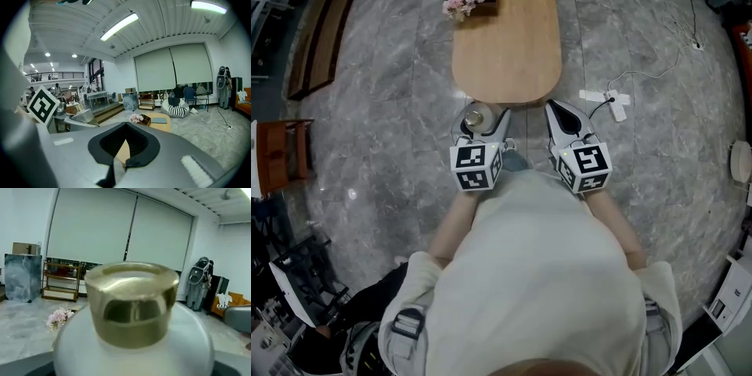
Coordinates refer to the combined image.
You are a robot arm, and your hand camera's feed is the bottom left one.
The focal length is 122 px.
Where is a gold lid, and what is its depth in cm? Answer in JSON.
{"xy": [132, 304], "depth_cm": 5.7}
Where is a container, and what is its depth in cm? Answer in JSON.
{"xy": [133, 352], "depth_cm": 6.1}
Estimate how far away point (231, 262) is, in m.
2.604
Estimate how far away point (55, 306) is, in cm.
178.5
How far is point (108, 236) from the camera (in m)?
2.393
